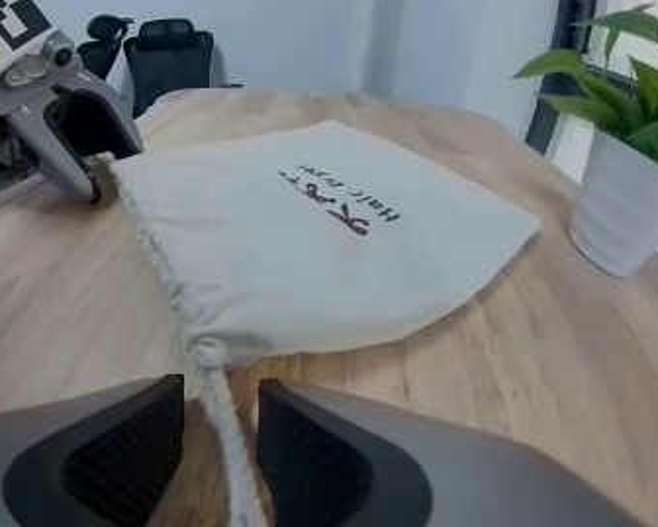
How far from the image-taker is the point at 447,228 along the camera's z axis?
193 mm

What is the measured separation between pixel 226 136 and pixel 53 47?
0.712ft

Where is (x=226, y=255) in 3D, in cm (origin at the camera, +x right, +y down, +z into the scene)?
(-5.1, -0.4, 14.3)

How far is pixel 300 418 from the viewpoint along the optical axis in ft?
0.285

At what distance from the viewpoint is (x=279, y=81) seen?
1.619 metres

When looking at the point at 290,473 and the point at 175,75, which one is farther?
the point at 175,75

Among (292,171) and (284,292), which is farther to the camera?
(292,171)

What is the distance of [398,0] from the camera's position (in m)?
1.160

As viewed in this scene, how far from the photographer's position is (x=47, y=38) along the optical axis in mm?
120

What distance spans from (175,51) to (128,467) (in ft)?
6.278

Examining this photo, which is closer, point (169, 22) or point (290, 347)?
point (290, 347)

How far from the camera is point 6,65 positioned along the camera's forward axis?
96 millimetres

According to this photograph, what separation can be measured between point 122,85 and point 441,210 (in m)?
2.256

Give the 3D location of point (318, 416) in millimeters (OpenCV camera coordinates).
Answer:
(-1, 45, 85)

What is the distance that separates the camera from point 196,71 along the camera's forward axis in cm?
136.5

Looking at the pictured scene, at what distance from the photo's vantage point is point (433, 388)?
0.132 metres

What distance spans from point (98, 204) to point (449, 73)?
3.413ft
